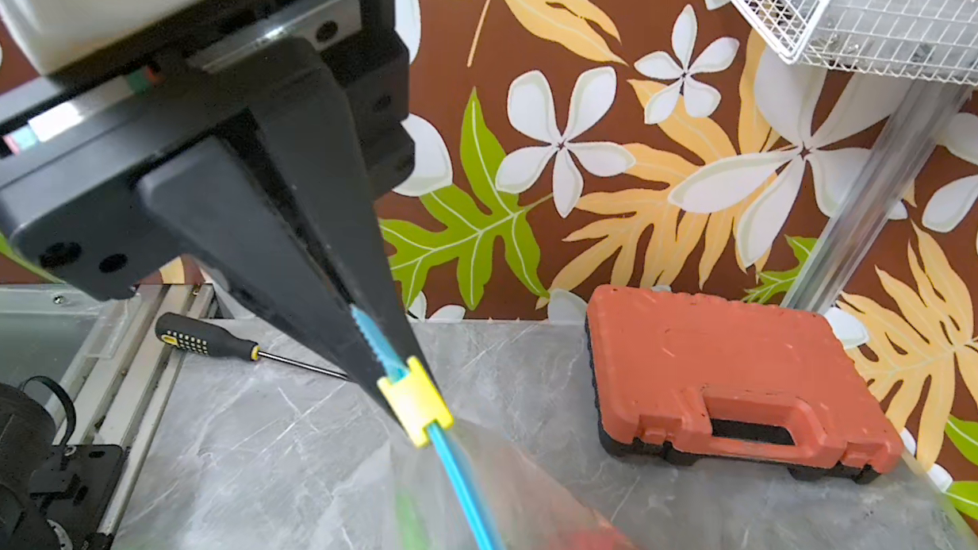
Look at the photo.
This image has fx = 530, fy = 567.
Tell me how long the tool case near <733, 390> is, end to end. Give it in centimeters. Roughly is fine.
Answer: about 27 cm
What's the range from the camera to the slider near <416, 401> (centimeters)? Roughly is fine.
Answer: about 12 cm
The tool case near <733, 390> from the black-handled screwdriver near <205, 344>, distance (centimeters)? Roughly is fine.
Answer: about 50 cm
